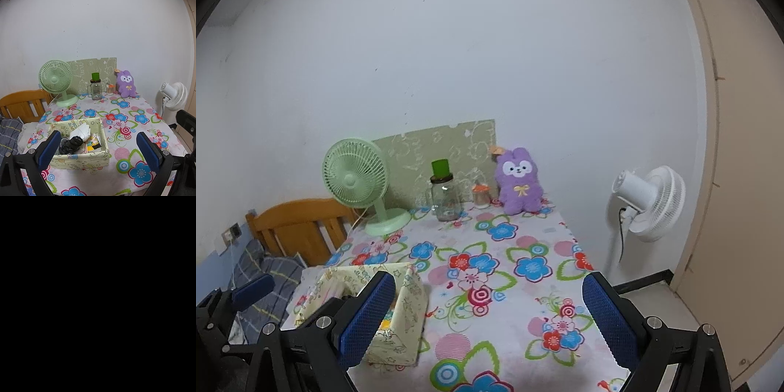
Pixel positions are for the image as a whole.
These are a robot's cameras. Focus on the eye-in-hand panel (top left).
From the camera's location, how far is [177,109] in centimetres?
63.2

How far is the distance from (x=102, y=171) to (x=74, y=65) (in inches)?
27.91

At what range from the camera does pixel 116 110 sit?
0.554 m

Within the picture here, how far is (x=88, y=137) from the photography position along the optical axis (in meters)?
0.278

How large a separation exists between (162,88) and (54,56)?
95.4 centimetres

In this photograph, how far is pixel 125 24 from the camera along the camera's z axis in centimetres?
58.2

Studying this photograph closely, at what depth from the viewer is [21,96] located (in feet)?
2.362

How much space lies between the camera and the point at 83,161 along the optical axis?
0.226m

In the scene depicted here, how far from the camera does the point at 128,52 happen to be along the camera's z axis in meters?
0.694

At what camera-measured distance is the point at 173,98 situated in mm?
679

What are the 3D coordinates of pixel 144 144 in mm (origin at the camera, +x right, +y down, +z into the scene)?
(50, 49, 85)

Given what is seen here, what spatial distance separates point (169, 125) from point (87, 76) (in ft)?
4.552

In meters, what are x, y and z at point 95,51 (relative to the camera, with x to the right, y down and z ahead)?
(-0.020, -0.356, 0.680)

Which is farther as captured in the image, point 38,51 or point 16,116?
point 16,116

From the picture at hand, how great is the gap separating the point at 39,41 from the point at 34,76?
31.3 centimetres

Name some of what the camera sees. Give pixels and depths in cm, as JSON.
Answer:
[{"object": "counter", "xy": [136, 104], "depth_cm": 59.5}, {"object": "cream fabric box", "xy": [81, 161], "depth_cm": 22.3}, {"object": "white rolled cloth", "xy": [82, 131], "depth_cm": 29.4}]

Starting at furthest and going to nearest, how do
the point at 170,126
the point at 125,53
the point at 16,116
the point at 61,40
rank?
the point at 170,126
the point at 16,116
the point at 125,53
the point at 61,40

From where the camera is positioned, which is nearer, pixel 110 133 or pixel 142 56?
pixel 110 133
